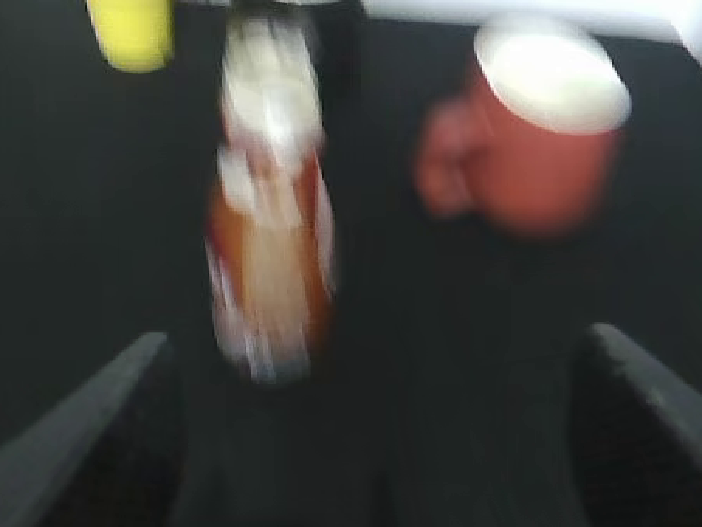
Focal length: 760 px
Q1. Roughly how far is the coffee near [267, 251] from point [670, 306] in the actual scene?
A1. about 8.7 inches

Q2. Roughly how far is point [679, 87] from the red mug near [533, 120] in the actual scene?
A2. about 8.6 inches

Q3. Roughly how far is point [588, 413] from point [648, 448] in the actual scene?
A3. about 0.7 inches

